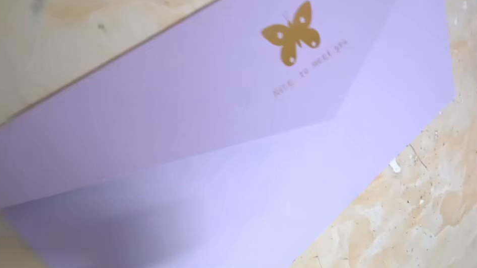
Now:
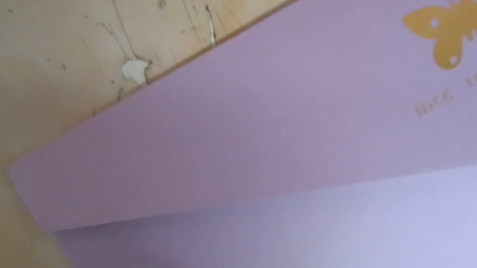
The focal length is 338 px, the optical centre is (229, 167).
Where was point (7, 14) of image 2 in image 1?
out of view
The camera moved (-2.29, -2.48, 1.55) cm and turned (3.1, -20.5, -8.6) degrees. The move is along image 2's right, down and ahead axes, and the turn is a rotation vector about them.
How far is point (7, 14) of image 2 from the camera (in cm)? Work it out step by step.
In image 1: out of view, so can't triangulate
Depth: about 7.1 cm
